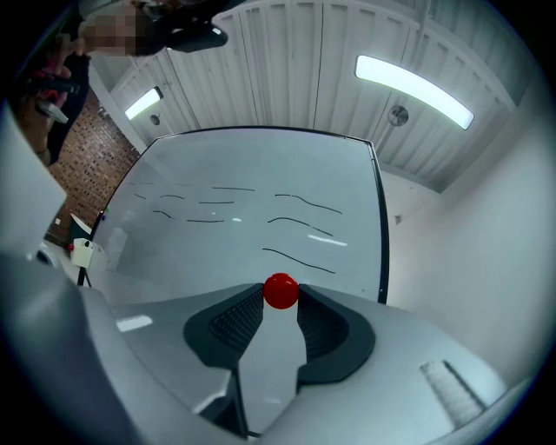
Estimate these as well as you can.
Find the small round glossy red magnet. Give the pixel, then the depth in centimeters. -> (280, 291), 10 centimeters
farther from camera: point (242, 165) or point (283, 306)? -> point (242, 165)
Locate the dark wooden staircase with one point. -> not in the image
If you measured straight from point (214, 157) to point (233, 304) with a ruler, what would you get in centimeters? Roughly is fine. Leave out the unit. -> 44
